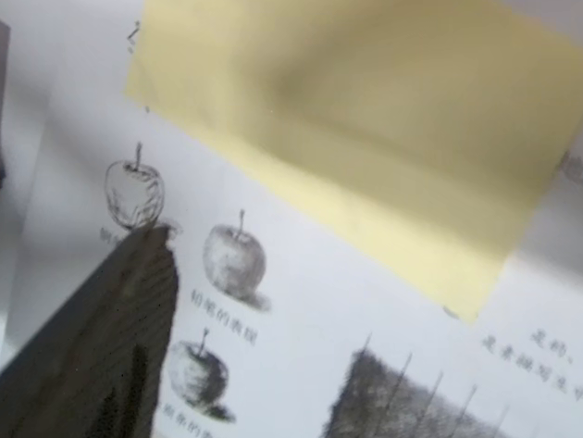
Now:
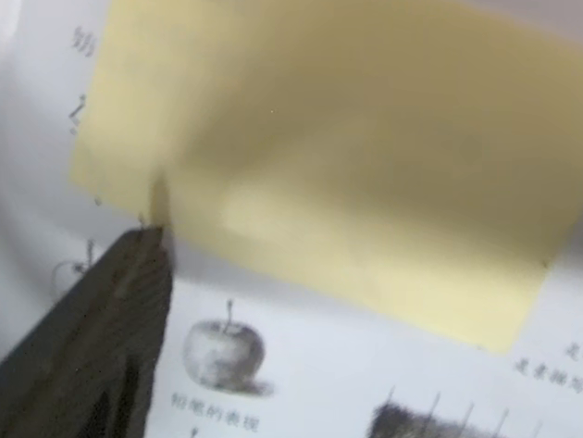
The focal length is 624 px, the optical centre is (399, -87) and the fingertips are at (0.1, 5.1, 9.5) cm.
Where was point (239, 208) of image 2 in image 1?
[254, 133]
